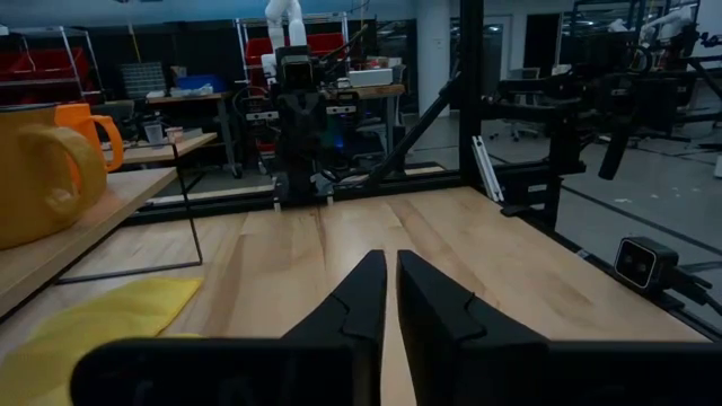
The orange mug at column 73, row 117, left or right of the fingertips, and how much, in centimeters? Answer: Roughly 31.3 cm to the left.
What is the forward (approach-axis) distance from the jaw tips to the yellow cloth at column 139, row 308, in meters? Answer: Around 0.265 m forward.
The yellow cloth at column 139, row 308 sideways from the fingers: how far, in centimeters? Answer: Estimate: 27.7 cm to the left.
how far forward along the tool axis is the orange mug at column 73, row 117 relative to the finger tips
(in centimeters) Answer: I'd say 28.8 cm.
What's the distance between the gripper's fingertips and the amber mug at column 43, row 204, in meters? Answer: Around 0.304 m to the amber mug at column 43, row 204.
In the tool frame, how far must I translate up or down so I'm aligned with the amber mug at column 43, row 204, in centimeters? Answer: It's 3.7 cm down.
